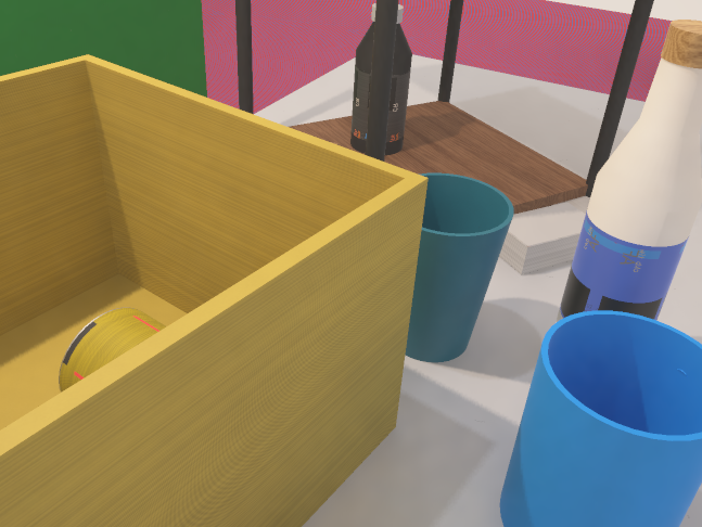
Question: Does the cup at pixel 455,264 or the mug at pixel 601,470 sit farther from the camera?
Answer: cup

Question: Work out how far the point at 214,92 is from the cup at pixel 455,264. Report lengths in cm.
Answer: 243.4

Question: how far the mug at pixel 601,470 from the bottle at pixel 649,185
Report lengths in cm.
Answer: 16.8

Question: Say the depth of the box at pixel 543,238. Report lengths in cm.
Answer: 56.8

